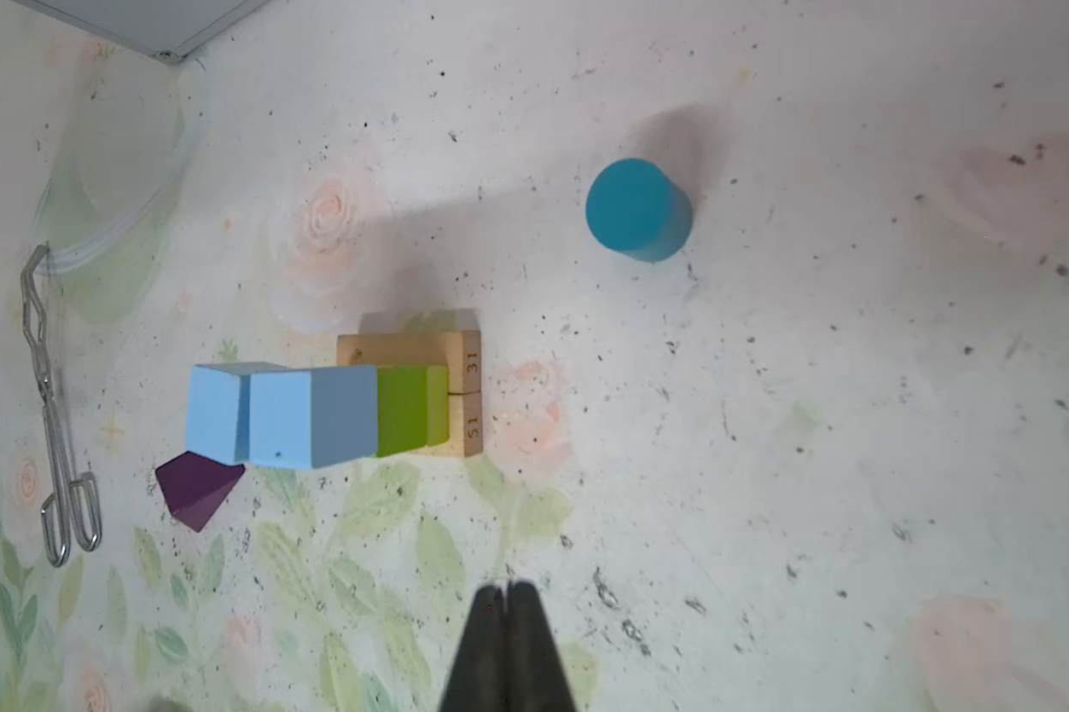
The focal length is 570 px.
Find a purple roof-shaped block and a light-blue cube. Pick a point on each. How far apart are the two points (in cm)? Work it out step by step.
Purple roof-shaped block: pixel (193, 481), depth ≈ 32.3 cm
Light-blue cube: pixel (312, 410), depth ≈ 18.0 cm
Gap in the image plane ≈ 13.2 cm
Depth gap = 32.3 - 18.0 = 14.3 cm
Distance = sqrt(gap in the image plane^2 + depth gap^2) = sqrt(13.2^2 + 14.3^2) = 19.5 cm
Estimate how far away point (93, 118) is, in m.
0.46
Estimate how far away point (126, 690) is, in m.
0.38
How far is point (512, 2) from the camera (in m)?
0.26
